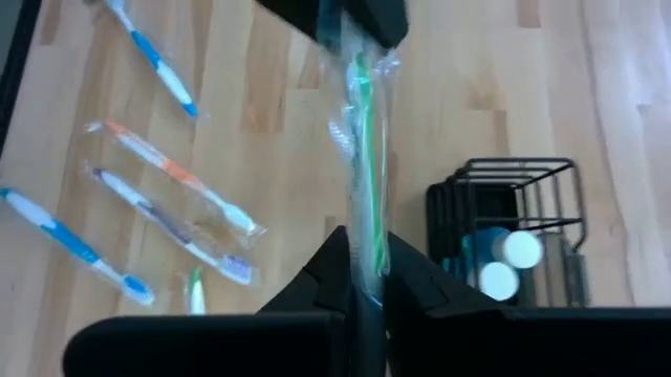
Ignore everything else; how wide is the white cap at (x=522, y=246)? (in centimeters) Around 2.5 cm, I'd say.
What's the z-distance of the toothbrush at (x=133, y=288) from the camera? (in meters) The depth is 0.309 m.
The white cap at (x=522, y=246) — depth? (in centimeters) Its depth is about 21.0 cm.
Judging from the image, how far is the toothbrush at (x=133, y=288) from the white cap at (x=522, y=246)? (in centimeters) 32.2 cm
